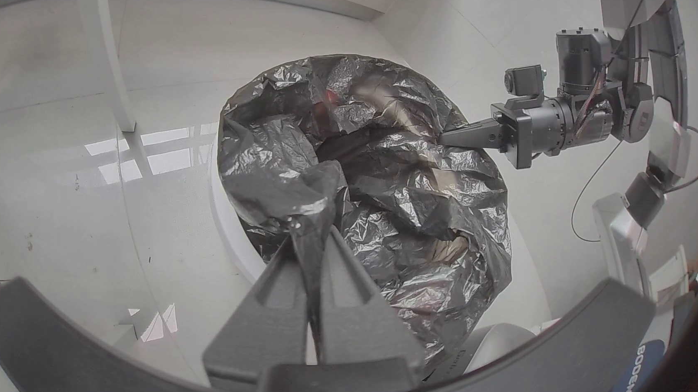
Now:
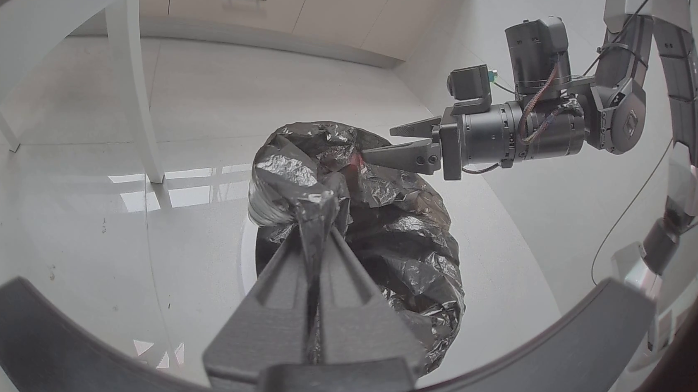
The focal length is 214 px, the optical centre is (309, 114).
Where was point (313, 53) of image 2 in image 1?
[289, 2]
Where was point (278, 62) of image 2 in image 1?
[253, 10]
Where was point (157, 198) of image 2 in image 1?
[130, 147]
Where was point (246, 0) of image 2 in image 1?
out of view
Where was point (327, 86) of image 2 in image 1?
[305, 34]
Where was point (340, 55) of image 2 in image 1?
[318, 4]
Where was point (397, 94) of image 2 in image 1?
[375, 45]
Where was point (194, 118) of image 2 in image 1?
[165, 65]
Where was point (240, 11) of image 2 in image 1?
out of view
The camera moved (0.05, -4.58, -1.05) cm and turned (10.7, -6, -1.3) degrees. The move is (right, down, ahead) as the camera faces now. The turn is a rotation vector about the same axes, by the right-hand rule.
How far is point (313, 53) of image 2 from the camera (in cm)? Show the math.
In image 1: (289, 2)
Lens distortion: too large to triangulate
Depth: about 100.3 cm
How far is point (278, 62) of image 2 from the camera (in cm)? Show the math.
In image 1: (253, 10)
Lens distortion: too large to triangulate
Depth: about 84.1 cm
